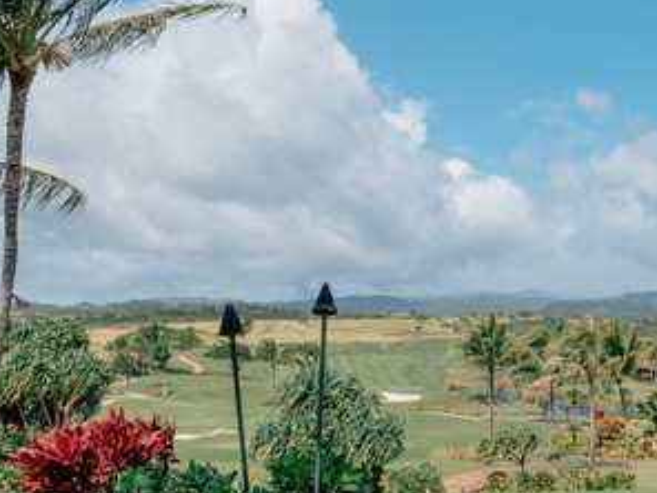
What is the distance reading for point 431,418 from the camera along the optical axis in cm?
6145

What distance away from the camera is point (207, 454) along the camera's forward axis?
41.1 m

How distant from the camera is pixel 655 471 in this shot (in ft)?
131

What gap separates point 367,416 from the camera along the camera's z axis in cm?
2805

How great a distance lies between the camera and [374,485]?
8.47 m

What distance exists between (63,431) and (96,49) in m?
10.9

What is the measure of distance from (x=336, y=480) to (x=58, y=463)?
126 inches

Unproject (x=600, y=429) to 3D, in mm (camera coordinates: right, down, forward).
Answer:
(15271, 10350, 51538)

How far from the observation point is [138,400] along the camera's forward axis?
2459 inches

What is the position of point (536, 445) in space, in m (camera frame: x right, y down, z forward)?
(10.89, 10.48, 48.67)

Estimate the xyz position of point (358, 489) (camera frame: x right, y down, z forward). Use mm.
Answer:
(280, 2108, 8265)

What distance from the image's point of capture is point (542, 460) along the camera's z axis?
47.5 m

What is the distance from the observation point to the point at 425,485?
28707 millimetres

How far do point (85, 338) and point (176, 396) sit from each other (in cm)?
4524

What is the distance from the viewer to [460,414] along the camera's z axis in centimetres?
6703
